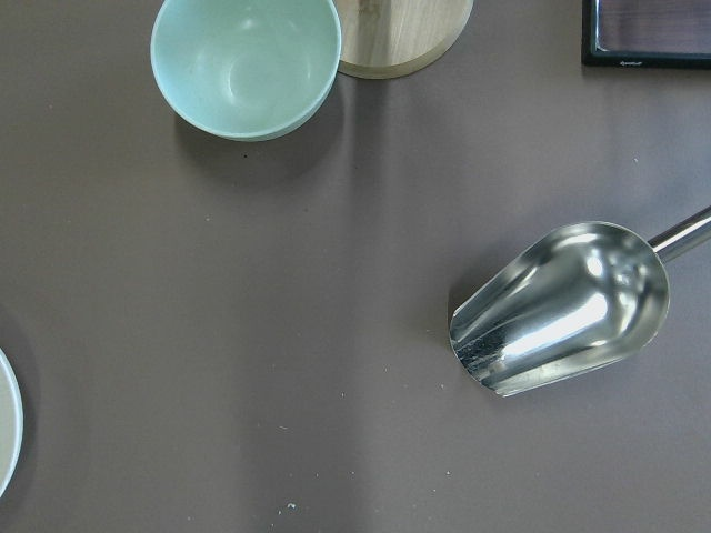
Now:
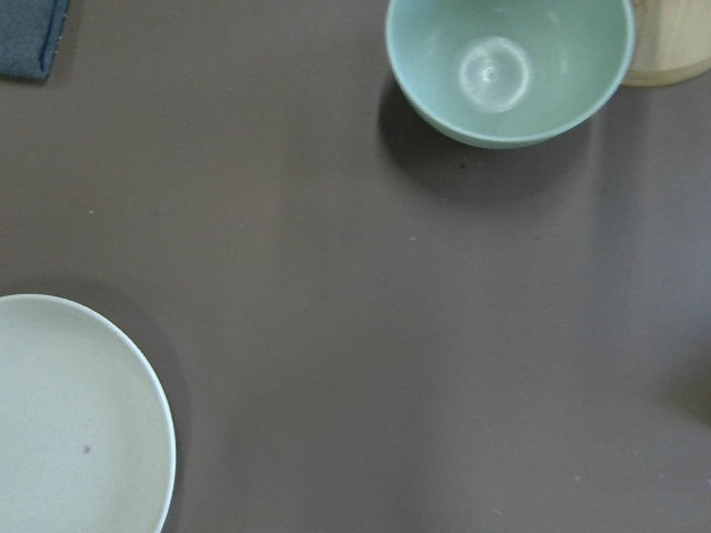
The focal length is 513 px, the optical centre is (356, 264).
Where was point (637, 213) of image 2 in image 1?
[382, 182]
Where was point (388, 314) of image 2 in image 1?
[192, 284]
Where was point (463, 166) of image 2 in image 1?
[245, 156]
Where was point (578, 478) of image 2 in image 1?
[348, 395]
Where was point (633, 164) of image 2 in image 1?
[378, 143]
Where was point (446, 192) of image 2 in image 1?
[232, 179]
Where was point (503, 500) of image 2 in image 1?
[292, 420]
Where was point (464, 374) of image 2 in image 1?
[256, 325]
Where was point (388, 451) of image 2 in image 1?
[200, 393]
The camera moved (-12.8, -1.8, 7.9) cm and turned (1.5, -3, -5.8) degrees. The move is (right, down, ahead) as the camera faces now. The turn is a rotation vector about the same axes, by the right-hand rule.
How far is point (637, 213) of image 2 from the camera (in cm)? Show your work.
Match in image 1: (382, 182)
Lens distortion: small
With the camera's turn undone = (382, 182) rotated by (-1.5, 3, 5.8) degrees = (416, 200)
Shift in x = 416 - 637 = -221 px
Pixels from centre = 416 - 356 = 60 px
Depth = (focal length * move right - pixels from centre * move ahead) / shift = (513 * (-12.8) - 60 * 7.9) / (-221) = (-6566.4 - 474) / (-221) = -7040.4 / (-221) = 31.9 cm
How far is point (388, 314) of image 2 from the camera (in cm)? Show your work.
Match in image 1: (192, 284)
Lens distortion: small
With the camera's turn undone = (192, 284) rotated by (-1.5, 3, 5.8) degrees = (219, 282)
Shift in x = 219 - 388 = -169 px
Pixels from centre = 219 - 356 = -137 px
Depth = (focal length * move right - pixels from centre * move ahead) / shift = (513 * (-12.8) - (-137) * 7.9) / (-169) = (-6566.4 - (-1082.3)) / (-169) = -5484.1 / (-169) = 32.5 cm
